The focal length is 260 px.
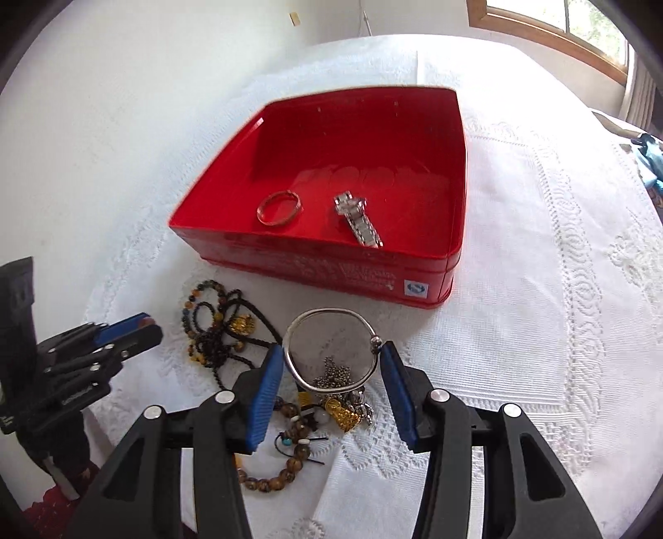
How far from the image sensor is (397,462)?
0.130 m

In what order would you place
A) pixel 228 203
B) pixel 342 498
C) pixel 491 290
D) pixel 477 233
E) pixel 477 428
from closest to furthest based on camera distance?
pixel 477 428
pixel 342 498
pixel 491 290
pixel 477 233
pixel 228 203

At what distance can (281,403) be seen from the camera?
0.540ft

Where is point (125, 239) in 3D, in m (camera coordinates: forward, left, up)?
(0.381, 0.409, 0.086)

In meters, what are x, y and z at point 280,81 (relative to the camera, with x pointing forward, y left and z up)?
(0.538, 0.140, 0.566)

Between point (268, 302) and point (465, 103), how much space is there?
15.73 inches

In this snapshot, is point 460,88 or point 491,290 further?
point 460,88

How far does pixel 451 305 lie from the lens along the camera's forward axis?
0.168 metres

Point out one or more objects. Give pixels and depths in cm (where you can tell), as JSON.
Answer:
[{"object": "silver bangle", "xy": [329, 311]}, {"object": "red box", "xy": [451, 231]}, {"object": "thin bangle", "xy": [278, 207]}, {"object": "silver watch", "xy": [359, 221], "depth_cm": 21.1}]

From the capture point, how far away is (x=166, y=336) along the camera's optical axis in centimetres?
23.1

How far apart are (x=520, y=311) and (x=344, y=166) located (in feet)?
0.750

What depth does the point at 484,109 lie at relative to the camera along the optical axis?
10.31 inches

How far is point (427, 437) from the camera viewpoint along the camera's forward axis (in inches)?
2.47

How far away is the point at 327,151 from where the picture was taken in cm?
29.0

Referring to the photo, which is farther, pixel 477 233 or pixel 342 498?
pixel 477 233

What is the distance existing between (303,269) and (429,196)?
13.7 cm

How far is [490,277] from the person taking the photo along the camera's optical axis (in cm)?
16.6

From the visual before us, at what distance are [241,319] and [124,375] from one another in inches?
8.04
